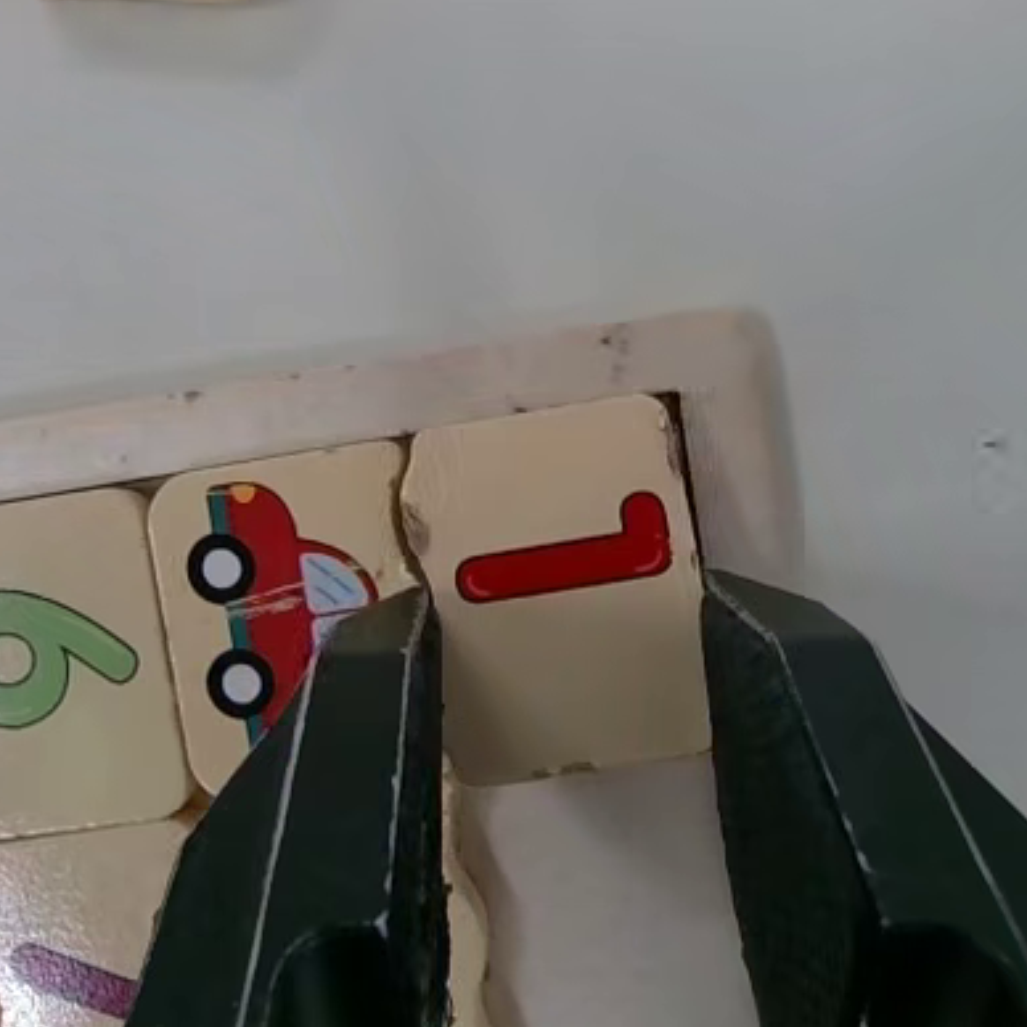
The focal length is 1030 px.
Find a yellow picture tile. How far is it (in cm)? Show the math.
Location: (30, 596)
Opposite edges: (14, 503), (68, 829)
Apparent span = sqrt((68 - 14)**2 + (829 - 503)**2) = 330 px
True span ~ 3.5 cm
Depth = focal length * true span / apparent span = 1030 * 3.5 / 330 = 10.9 cm
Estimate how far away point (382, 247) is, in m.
0.11
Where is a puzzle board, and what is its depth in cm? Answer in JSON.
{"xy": [708, 363], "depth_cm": 10.3}
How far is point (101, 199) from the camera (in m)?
0.11
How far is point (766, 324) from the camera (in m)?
0.10
